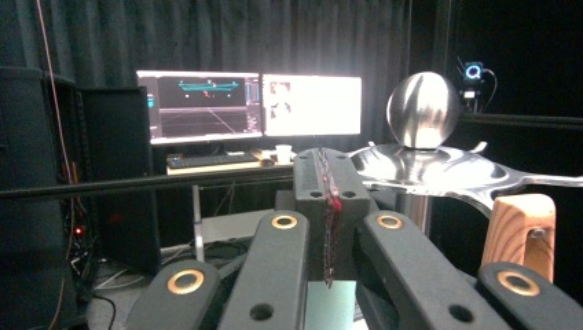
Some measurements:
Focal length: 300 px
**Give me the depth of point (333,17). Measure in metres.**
2.15 m

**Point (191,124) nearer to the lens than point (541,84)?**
no

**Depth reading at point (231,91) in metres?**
1.57 m

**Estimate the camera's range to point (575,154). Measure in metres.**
1.03 m

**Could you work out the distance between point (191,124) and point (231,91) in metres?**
0.27 m

